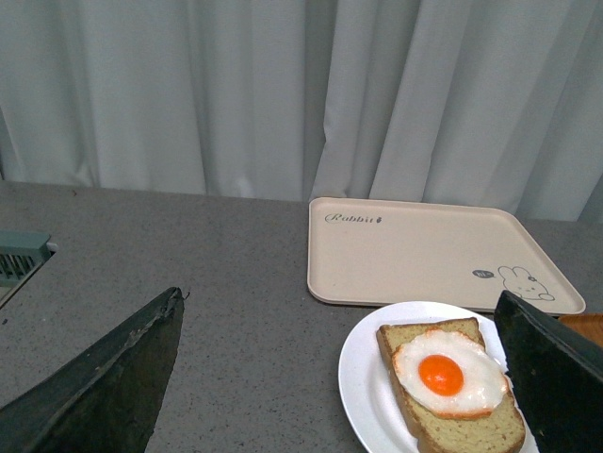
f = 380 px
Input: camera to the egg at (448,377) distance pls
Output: approximately 35.1 cm
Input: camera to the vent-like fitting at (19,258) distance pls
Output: approximately 53.3 cm
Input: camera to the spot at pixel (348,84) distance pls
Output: approximately 56.7 cm
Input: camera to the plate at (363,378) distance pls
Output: approximately 37.3 cm
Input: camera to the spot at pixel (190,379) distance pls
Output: approximately 38.1 cm
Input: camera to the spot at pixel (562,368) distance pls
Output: approximately 7.5 cm
